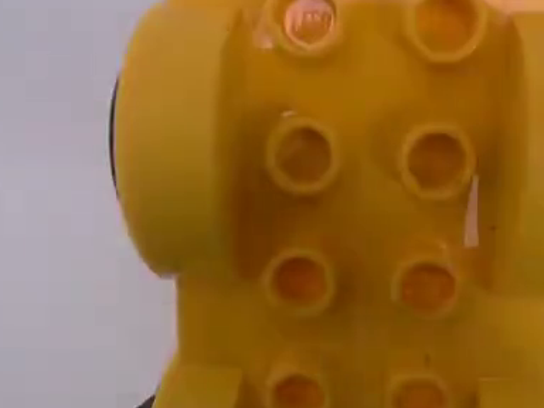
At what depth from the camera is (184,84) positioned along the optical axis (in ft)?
0.208

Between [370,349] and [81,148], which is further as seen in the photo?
[81,148]

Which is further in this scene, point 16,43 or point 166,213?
point 16,43

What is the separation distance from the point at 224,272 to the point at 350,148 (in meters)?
0.023

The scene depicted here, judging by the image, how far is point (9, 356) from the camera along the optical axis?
253 mm

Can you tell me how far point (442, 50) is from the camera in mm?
65

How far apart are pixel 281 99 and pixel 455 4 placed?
24mm

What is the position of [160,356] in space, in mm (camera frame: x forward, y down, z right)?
(234, 63, -45)

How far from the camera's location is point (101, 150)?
0.224 meters

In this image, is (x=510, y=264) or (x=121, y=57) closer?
(x=510, y=264)

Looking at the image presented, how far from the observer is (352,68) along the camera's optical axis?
68mm

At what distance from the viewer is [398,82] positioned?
6.7 cm

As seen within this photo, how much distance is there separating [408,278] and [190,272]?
2.8 cm

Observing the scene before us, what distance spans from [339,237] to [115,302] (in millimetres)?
181

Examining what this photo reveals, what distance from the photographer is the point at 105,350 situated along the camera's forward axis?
0.241 metres

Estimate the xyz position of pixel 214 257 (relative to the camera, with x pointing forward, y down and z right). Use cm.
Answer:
(7.0, 0.7, -0.7)

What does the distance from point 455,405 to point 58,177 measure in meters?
0.194

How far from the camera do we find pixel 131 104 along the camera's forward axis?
0.209 feet

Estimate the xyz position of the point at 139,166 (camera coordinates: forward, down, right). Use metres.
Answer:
(0.064, -0.004, -0.014)

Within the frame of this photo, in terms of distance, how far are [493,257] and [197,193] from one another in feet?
0.122

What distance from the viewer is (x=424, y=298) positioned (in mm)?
71
